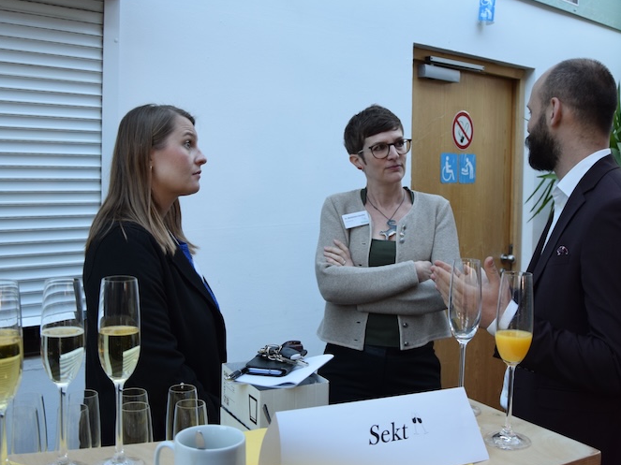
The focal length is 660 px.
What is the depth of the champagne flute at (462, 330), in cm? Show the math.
Opposite edges: (466, 259), (459, 387)
True span ≈ 24.9 cm
Apparent span = √((466 − 459)² + (387 − 259)²) = 128 px
Depth = focal length × true span ÷ apparent span = 660 × 24.9 ÷ 128 = 128.4 cm
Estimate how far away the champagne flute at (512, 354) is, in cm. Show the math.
Opposite edges: (514, 272), (508, 449)
True span ≈ 33.5 cm
Apparent span = √((514 − 508)² + (449 − 272)²) = 177 px
Depth = focal length × true span ÷ apparent span = 660 × 33.5 ÷ 177 = 124.9 cm
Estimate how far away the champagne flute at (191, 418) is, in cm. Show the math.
Opposite edges: (202, 400), (171, 439)
True span ≈ 7.7 cm
Apparent span = √((202 − 171)² + (439 − 400)²) = 50 px
Depth = focal length × true span ÷ apparent span = 660 × 7.7 ÷ 50 = 101.6 cm
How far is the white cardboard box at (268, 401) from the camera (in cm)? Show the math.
Opposite edges: (221, 395), (328, 400)
True span ≈ 26.2 cm
Apparent span = √((328 − 221)² + (400 − 395)²) = 107 px
Depth = focal length × true span ÷ apparent span = 660 × 26.2 ÷ 107 = 161.6 cm
